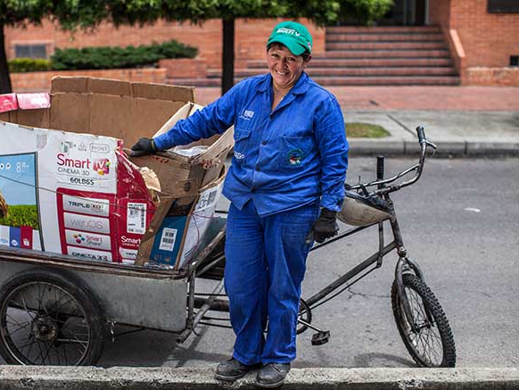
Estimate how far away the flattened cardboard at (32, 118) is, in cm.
503.9
